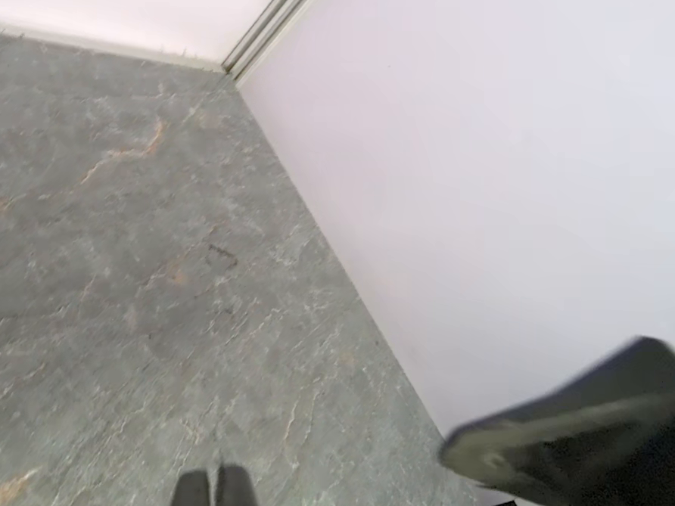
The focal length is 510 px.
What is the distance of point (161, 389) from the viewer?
1.375 ft

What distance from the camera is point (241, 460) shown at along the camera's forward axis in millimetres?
452

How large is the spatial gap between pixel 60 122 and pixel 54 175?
72 mm

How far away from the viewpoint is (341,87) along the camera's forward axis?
0.776 m

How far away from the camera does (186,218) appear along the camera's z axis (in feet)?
1.811

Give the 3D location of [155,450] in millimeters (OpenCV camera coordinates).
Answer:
(-144, 145, 390)

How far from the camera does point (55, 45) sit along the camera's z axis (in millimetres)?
521

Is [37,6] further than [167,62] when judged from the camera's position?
No

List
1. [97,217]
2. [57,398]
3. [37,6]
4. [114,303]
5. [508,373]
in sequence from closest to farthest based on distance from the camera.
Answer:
[57,398]
[114,303]
[97,217]
[37,6]
[508,373]

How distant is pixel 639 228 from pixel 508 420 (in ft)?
1.874

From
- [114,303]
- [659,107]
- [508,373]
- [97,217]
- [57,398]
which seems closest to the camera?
[57,398]

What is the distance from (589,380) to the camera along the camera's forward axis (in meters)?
0.186

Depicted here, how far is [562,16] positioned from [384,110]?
0.729 feet

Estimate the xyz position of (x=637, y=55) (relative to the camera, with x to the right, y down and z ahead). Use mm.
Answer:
(312, -206, 649)

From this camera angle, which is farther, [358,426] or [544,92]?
[544,92]

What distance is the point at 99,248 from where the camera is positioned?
437mm

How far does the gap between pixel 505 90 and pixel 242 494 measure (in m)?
0.688

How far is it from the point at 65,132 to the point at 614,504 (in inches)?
19.25

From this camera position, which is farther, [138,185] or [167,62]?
[167,62]

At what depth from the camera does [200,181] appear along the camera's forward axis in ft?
1.984

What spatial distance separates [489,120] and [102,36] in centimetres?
50.4

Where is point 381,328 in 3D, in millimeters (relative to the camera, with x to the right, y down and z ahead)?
(51, 98, 781)

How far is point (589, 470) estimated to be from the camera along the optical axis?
20.7 centimetres
